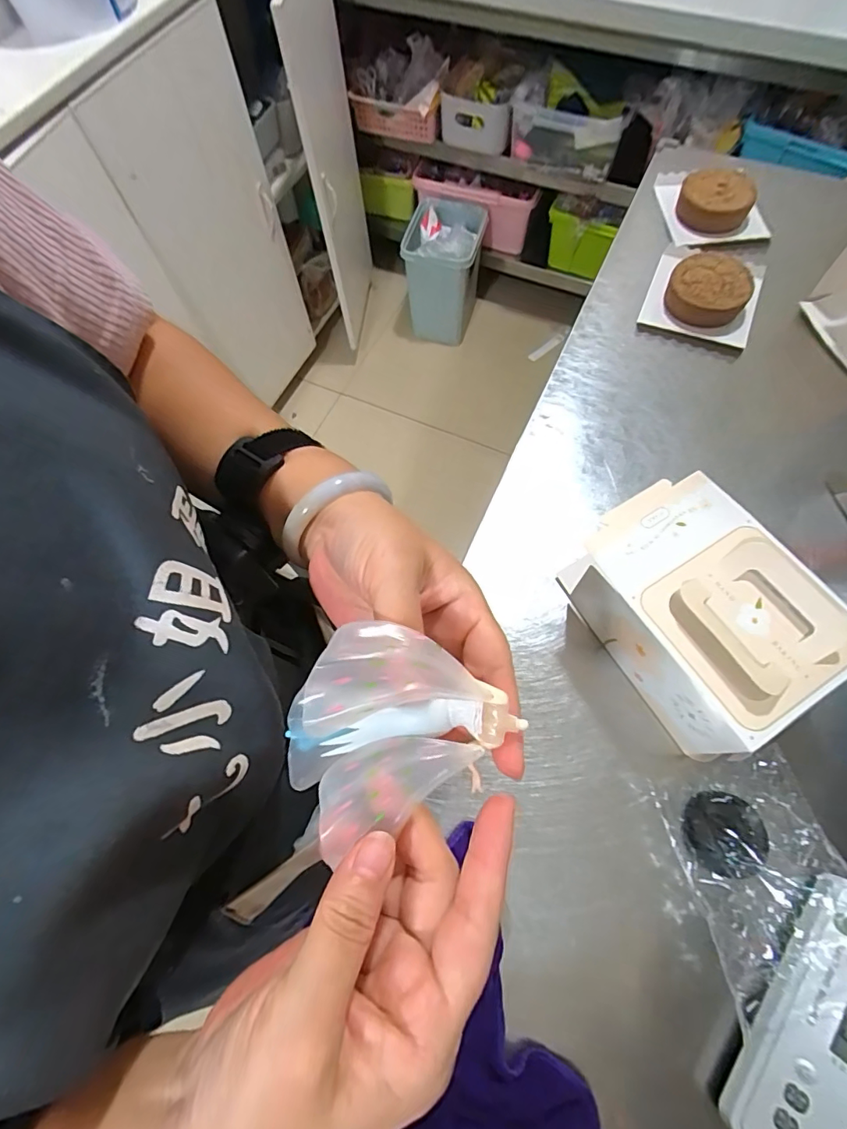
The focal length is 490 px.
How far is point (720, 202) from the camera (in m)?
0.66
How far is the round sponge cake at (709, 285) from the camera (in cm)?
61.9
